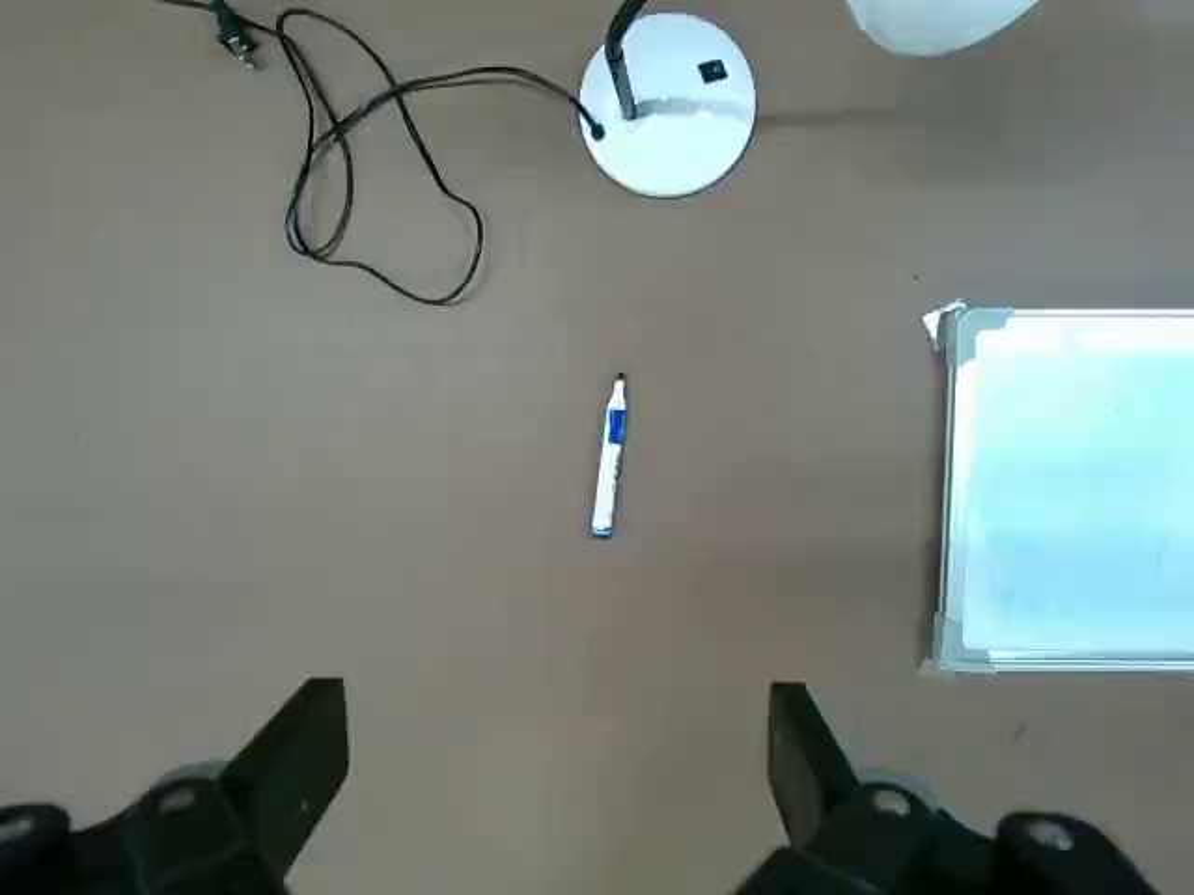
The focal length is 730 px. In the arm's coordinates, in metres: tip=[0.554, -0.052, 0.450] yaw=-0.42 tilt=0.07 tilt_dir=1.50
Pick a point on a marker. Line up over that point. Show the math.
Marker: pixel (609, 457)
Going straight down, the gripper lands at: (611, 484)
Error right in the picture ≈ -0.001 m
Error up in the picture ≈ 0.022 m
Picture right, in the arm's axes = (cos(yaw), sin(yaw)) = (cos(-0.42), sin(-0.42)) = (0.913, -0.408)
Picture up, in the arm's axes = (-sin(yaw), cos(yaw)) = (0.408, 0.913)
Move = error right · picture right + error up · picture up = -0.001 · (0.913, -0.408) + 0.022 · (0.408, 0.913) = (0.008, 0.020) m
New position = tip + move = (0.554, -0.052) + (0.008, 0.020) = (0.562, -0.032) m
Distance to move = √(0.008² + 0.020²) = 0.022 m
Lined up already (within 0.02 m)? 0.022 ≥ 0.02, so no
